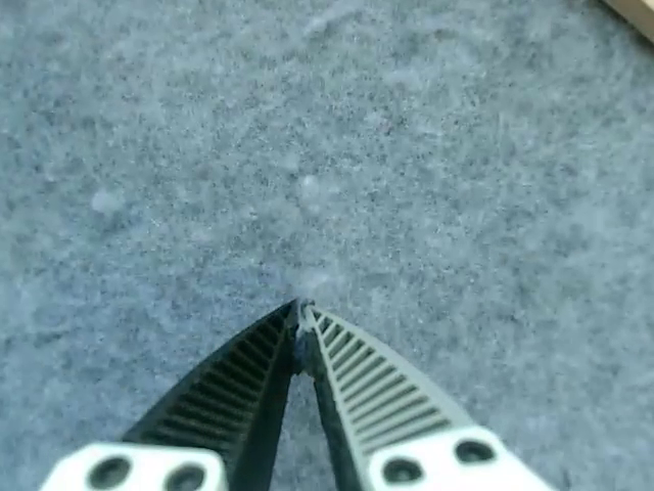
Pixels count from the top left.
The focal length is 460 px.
I'd like the distance from the camera to the tan strip at pixel x=634, y=15. (Unit: cm) Say it as you would aloud.
Answer: twelve centimetres
Tell me how far into the scene the spot at x=331, y=352 sits, measured from the camera. (Unit: cm) Say it as you would aloud.
Answer: eleven centimetres
Depth reading at the spot at x=374, y=445 in cm? Say it as you would aloud.
Answer: eight centimetres
Need depth of the spot at x=497, y=411 from the camera. (Unit: cm) Say it as you would aloud.
Answer: thirteen centimetres
distance from camera to the spot at x=576, y=17 in cm? Say it as you would aloud.
Answer: thirteen centimetres
So how far away from us is the spot at x=489, y=138 in this picture in cm? Say it as you would aloud.
Answer: thirteen centimetres
Determine whether the spot at x=380, y=41 is positioned at a distance of less than 10 centimetres from the camera. Reply YES or NO.
Answer: NO
